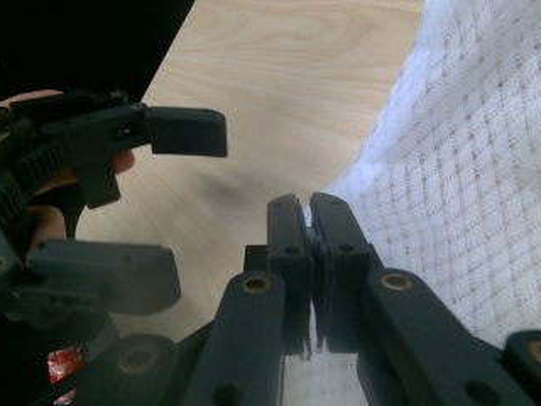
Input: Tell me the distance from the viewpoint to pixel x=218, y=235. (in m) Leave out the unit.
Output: 0.231
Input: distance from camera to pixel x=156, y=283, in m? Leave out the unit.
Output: 0.107
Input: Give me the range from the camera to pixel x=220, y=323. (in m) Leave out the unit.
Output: 0.059
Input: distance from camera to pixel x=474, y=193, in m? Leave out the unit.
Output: 0.135
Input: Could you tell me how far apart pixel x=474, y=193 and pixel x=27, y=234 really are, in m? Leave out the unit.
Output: 0.178
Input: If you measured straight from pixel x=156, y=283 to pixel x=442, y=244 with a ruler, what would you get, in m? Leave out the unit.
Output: 0.103
